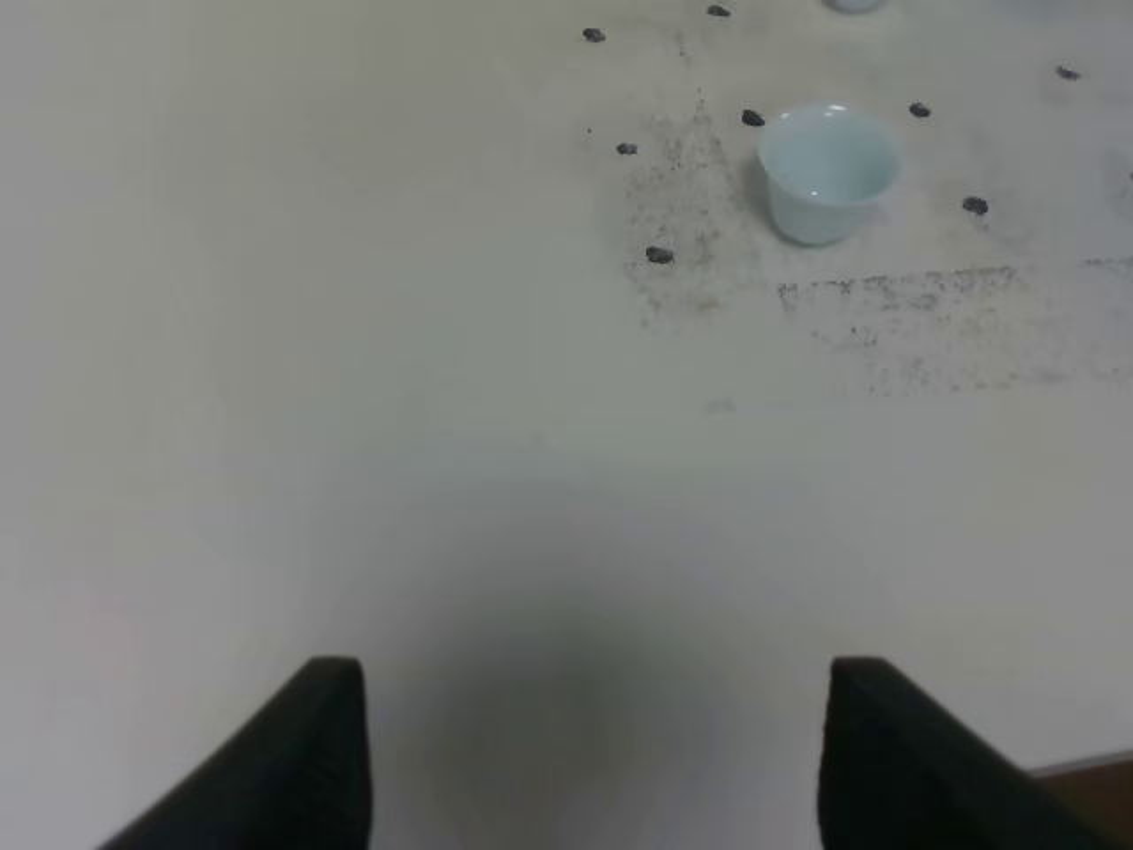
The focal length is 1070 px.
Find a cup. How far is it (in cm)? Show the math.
Position in the image: (832, 158)
Edges: (819, 104), (846, 236)
Apparent size = sqrt((846 - 819)^2 + (236 - 104)^2) = 135 px
True size ≈ 5.4 cm
Depth = focal length * true size / apparent size = 1070 * 5.4 / 135 = 42.8 cm
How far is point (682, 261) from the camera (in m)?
0.44
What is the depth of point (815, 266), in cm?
44.3
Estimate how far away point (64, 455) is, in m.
0.38
